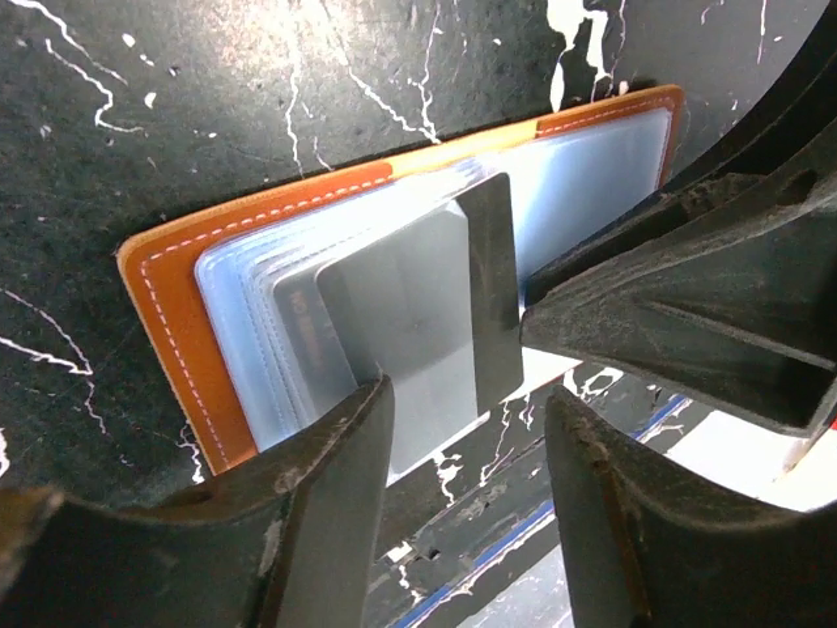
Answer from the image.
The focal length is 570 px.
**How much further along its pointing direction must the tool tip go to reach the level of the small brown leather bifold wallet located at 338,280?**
0.006 m

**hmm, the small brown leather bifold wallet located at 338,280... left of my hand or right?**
left

